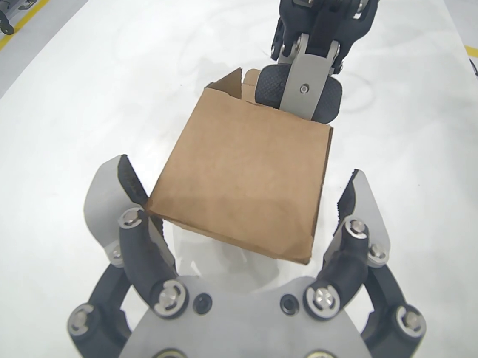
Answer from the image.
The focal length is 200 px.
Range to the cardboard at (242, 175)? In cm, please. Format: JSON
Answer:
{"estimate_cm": 10.4}
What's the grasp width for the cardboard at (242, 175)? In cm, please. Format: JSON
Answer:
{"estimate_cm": 8.0}
